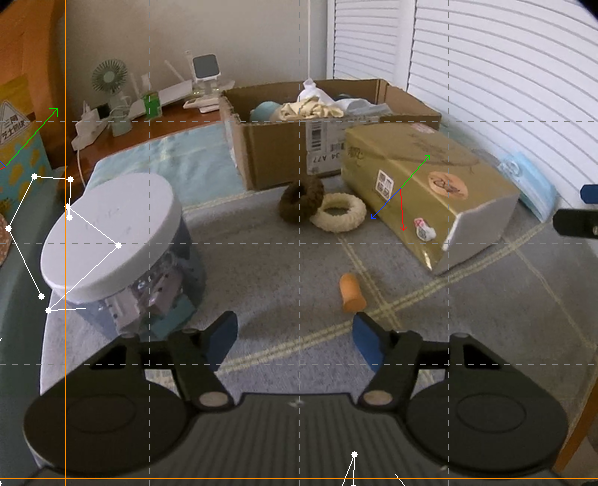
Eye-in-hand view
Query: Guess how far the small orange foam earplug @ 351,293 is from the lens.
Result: 0.166m.
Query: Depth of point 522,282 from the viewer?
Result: 0.174m.
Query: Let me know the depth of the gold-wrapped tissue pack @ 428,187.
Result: 0.159m.
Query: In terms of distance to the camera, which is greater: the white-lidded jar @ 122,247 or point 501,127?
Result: Point 501,127.
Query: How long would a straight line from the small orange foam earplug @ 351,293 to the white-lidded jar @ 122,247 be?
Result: 0.132m.
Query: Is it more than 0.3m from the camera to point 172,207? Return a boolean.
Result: False
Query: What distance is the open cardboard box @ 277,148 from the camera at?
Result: 0.228m.
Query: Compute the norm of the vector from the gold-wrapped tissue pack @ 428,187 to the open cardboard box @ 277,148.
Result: 0.131m.
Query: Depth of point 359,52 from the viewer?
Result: 0.622m.
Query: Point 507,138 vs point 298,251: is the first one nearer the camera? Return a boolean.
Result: False
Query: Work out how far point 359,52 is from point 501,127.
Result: 0.506m.
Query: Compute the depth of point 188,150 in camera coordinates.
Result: 0.329m.
